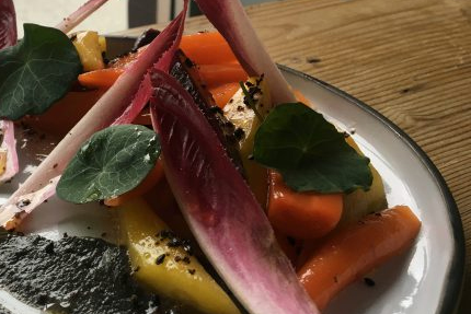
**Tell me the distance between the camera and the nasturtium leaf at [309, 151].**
14 in

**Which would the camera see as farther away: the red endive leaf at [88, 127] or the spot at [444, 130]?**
the spot at [444, 130]

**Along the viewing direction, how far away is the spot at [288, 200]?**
13 in

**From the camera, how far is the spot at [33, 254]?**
14 in

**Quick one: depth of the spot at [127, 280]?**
13 in

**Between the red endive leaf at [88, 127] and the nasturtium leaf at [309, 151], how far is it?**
3 in

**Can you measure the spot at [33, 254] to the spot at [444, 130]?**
8 in

